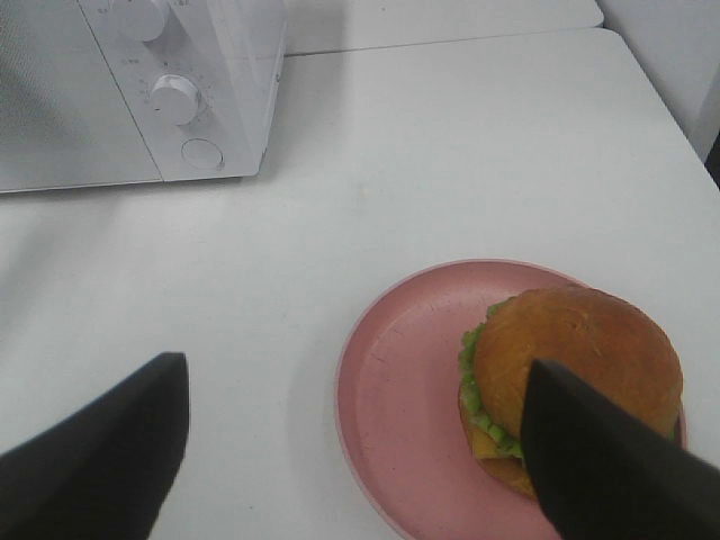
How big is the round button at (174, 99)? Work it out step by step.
Physical size ~ 3.8 cm
Endpoints: (165, 119), (185, 79)
Size in pixels = sqrt((185 - 165)**2 + (119 - 79)**2) = 45 px
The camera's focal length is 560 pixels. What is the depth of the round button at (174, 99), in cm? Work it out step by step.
Distance = focal length * physical size / size in pixels = 560 * 3.8 / 45 = 47.3 cm
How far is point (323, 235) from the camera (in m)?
0.486
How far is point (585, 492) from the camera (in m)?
0.095
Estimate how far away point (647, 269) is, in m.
0.426
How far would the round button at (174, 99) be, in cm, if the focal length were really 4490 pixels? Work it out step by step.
Distance = focal length * physical size / size in pixels = 4490 * 3.8 / 45 = 379.2 cm
